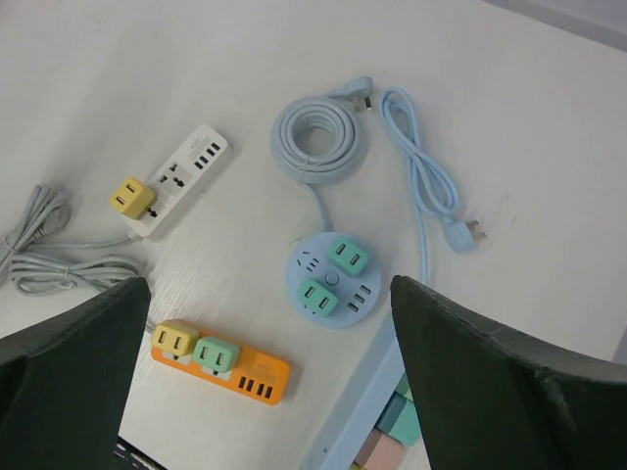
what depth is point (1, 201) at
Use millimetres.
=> Approximately 539 millimetres.
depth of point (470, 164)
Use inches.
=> It's 20.8 inches away.
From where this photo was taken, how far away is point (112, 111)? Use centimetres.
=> Roughly 55.8 centimetres from the viewpoint.
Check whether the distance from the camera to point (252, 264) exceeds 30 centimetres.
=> Yep.
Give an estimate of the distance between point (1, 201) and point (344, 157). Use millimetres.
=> About 467 millimetres apart.
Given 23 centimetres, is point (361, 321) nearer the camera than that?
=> Nope.
